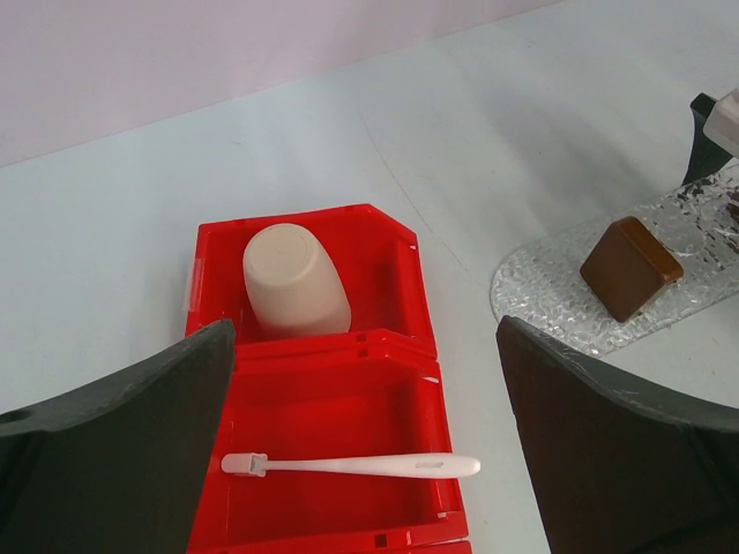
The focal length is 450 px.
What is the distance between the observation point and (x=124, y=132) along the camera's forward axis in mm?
530

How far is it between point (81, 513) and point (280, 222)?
0.323 m

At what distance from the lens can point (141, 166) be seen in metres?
0.502

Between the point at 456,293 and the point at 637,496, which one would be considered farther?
the point at 456,293

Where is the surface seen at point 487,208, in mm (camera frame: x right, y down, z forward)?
(115, -72, 451)

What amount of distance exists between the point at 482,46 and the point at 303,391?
495 millimetres

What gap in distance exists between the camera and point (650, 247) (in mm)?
334

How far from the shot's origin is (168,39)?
18.31 inches

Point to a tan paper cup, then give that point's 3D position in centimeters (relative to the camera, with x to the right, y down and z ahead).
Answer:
(295, 281), at (-5.6, 0.0, 32.6)

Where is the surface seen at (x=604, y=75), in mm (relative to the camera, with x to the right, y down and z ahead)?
(281, -250, 544)

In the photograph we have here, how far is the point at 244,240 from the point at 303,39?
28.0 centimetres

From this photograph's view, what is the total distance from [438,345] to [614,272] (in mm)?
157

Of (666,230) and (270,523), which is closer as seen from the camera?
(270,523)

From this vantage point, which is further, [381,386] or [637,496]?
[381,386]

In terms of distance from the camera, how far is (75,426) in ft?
0.241

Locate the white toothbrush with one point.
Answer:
(346, 465)

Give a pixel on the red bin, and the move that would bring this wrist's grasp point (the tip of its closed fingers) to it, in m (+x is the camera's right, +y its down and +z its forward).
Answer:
(398,231), offset (0.024, -0.061, 0.248)

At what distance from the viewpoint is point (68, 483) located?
0.068m

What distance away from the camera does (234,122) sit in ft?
1.736

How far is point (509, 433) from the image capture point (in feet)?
1.130
